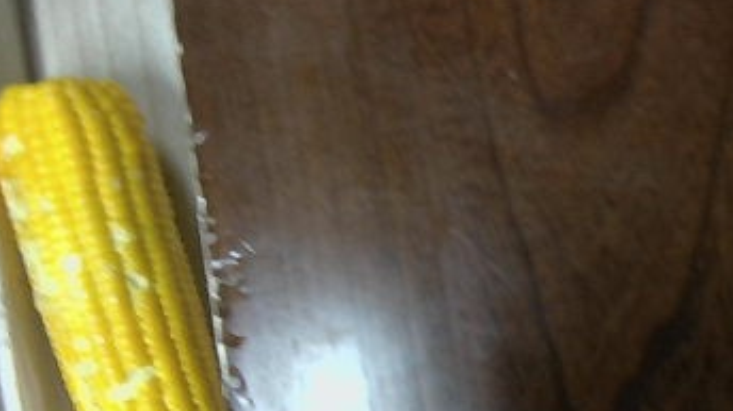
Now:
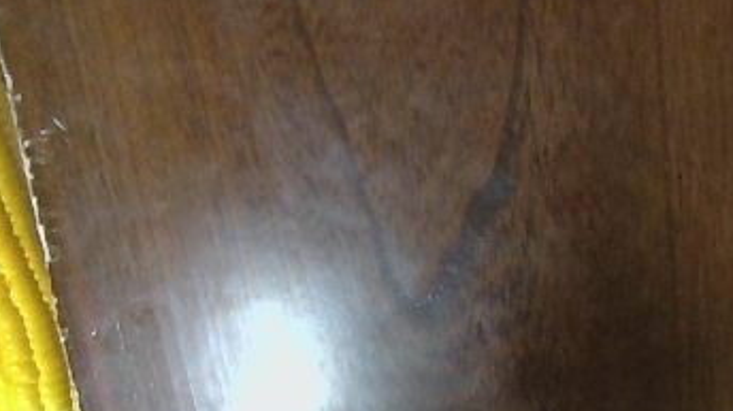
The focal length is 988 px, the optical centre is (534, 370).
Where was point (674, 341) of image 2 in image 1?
out of view
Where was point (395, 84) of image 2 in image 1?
[584, 219]
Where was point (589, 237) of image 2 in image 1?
out of view
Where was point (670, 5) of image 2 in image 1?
out of view
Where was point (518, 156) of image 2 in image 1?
[702, 293]
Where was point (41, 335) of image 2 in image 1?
out of view
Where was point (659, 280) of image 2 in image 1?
out of view
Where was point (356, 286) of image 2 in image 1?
out of view
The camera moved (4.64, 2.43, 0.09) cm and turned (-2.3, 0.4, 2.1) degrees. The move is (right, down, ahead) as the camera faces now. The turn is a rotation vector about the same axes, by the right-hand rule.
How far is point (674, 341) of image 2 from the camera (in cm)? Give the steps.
Match in image 1: out of view, so can't triangulate
Estimated depth ≈ 27.1 cm
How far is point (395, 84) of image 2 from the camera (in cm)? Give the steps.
Match in image 1: (584, 219)
Lens distortion: small
Without the rotation = (584, 219) rotated by (2.3, -0.4, -2.1) degrees = (571, 177)
Disparity in x = 571 - 395 = 176 px
Pixels from centre = 571 - 534 = 37 px
Depth = (focal length * move right - pixels from centre * move ahead) / disparity = (988 * 4.64 - 37 * 0.09) / 176 = (4584.32 - 3.33) / 176 = 4580.99 / 176 = 26.0 cm
